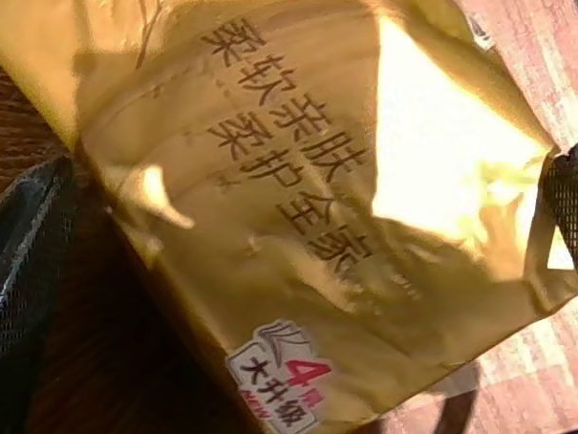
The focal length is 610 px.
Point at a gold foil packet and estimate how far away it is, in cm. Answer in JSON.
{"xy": [227, 37], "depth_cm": 12.4}
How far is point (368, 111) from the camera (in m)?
0.119
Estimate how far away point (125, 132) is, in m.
0.128
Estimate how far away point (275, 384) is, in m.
0.129
